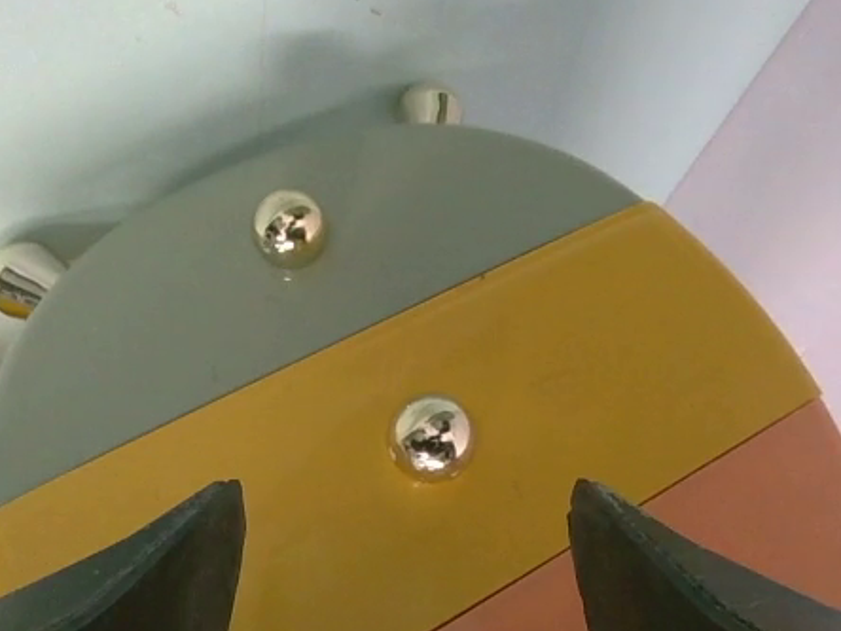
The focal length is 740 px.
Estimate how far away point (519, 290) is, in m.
0.206
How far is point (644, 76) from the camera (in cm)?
35.6
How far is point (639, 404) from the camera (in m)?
0.192
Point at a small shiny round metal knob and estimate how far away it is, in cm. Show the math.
Location: (290, 224)
Edge pixels: (289, 190), (289, 268)
Size in the image = 268 - 190 = 78 px
Physical size ~ 2.3 cm
Depth = focal length * physical size / size in the image = 740 * 2.3 / 78 = 21.8 cm
